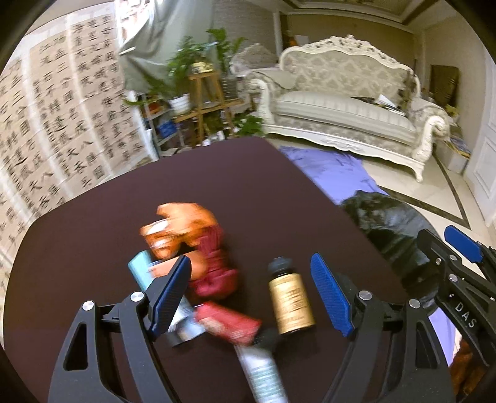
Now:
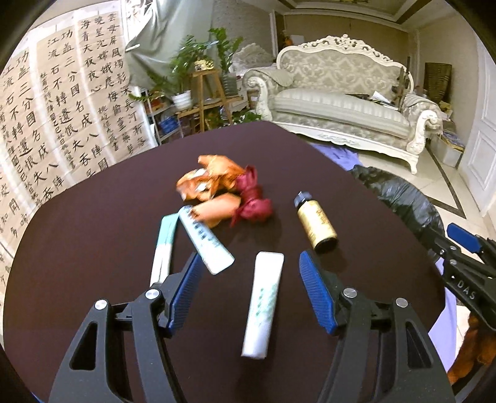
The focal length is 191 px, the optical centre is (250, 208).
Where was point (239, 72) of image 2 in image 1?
[241, 73]
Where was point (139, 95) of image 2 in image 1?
[134, 100]
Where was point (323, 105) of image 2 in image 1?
[327, 109]
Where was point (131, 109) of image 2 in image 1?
[127, 115]
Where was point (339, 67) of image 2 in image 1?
[344, 69]
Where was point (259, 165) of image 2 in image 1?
[237, 203]
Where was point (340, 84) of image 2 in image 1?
[344, 86]
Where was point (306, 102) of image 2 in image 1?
[308, 106]
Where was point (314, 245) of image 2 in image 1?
[279, 331]
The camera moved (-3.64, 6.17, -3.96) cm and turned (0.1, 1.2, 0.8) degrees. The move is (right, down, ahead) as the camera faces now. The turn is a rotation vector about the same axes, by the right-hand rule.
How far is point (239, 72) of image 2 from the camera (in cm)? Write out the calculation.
Match in image 1: (241, 73)
Lens distortion: too large to triangulate
Estimated depth: about 244.7 cm
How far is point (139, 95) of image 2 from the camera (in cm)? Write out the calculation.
Match in image 1: (134, 100)
Lens distortion: too large to triangulate
Estimated depth: about 91.0 cm
